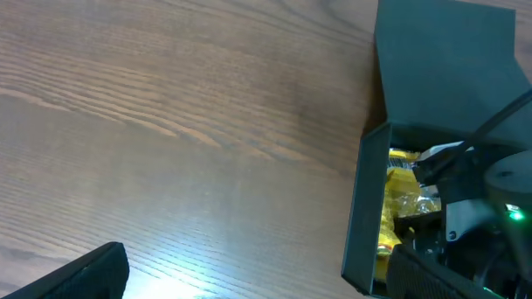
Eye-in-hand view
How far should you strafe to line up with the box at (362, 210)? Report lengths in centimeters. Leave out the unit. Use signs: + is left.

-12.7

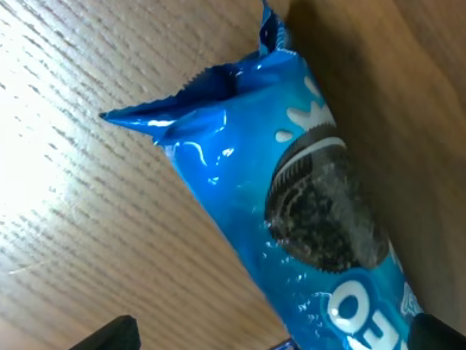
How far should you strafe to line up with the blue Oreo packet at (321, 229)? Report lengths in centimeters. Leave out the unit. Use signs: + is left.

-1.3

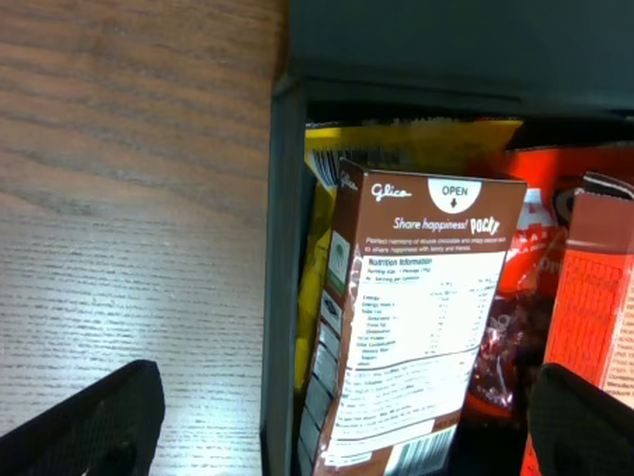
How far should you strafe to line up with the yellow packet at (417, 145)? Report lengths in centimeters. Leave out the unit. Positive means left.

-3.4

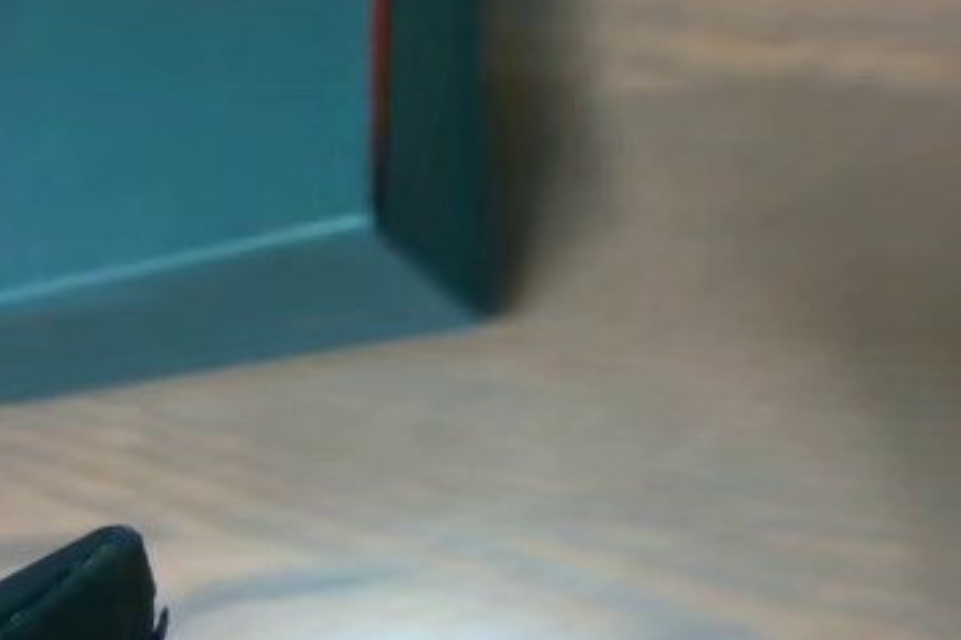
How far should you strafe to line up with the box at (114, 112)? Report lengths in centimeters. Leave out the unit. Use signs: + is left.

+13.2

